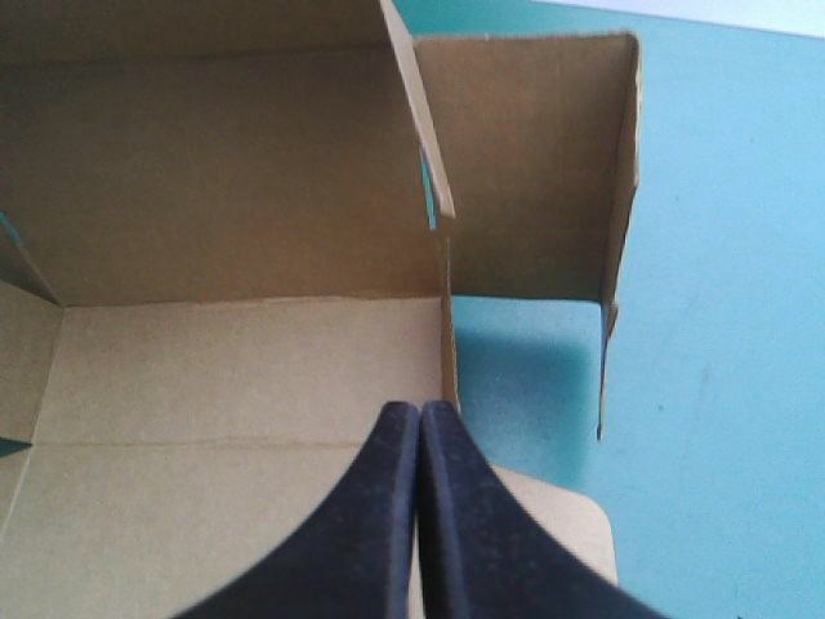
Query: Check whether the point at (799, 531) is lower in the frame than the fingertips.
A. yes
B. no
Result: A
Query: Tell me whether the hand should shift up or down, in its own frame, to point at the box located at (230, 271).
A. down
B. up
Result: A
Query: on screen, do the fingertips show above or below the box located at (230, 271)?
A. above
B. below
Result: B
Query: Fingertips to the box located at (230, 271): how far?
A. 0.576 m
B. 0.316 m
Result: B
